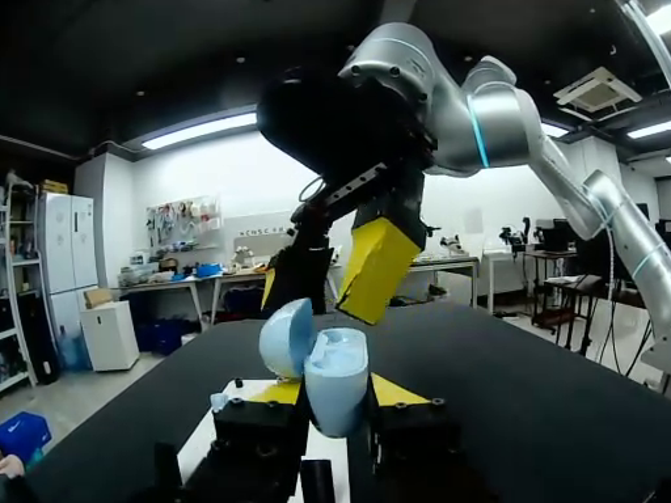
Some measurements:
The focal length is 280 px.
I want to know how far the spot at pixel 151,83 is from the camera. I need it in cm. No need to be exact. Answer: Maybe 240 centimetres.
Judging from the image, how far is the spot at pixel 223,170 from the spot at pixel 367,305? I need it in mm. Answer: That's roughly 3530 millimetres.
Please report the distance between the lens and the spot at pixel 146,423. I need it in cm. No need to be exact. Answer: Roughly 22 centimetres from the viewpoint.
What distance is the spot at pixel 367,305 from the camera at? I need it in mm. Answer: That's 108 millimetres.
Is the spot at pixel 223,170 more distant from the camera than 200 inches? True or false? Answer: False.
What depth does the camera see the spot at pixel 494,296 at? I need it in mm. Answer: I'd estimate 3113 millimetres.
